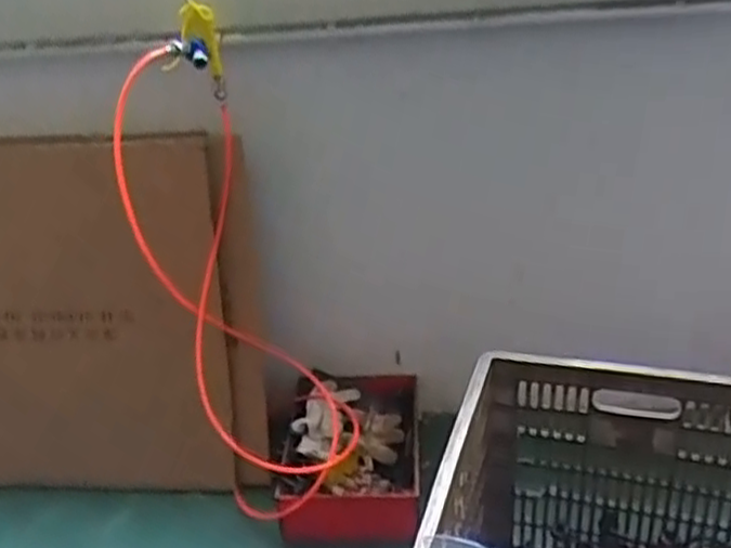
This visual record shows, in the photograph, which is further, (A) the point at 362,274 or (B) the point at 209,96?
(A) the point at 362,274

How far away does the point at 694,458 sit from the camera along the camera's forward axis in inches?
49.71

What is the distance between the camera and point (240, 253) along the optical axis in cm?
151.4

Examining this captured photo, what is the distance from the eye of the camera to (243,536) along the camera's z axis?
1505 mm

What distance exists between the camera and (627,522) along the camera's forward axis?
1349 millimetres

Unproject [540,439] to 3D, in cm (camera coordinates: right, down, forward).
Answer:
(29.2, 27.5, 131.9)

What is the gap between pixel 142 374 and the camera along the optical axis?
70.19 inches

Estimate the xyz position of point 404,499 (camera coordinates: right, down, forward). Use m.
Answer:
(0.071, 0.412, 1.439)

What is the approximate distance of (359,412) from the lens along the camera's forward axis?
1.582m

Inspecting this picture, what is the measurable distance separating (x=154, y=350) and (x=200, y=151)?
1.934ft

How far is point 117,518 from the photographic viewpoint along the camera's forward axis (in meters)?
1.506

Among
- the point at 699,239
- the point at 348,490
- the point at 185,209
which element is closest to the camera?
the point at 699,239

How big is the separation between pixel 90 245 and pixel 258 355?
1.529ft

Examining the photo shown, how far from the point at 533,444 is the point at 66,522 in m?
0.896

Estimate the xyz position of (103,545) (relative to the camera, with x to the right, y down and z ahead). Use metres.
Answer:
(-0.505, 0.523, 1.509)

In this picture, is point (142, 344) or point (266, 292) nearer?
point (266, 292)

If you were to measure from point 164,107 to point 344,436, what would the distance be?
70.7 cm

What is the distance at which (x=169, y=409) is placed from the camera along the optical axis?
1837 millimetres

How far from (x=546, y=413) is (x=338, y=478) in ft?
1.505

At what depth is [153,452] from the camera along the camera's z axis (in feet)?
6.144

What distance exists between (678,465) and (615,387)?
186mm

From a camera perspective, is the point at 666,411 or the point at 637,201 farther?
the point at 666,411

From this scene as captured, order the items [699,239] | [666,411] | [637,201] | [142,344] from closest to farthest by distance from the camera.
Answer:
[637,201]
[699,239]
[666,411]
[142,344]
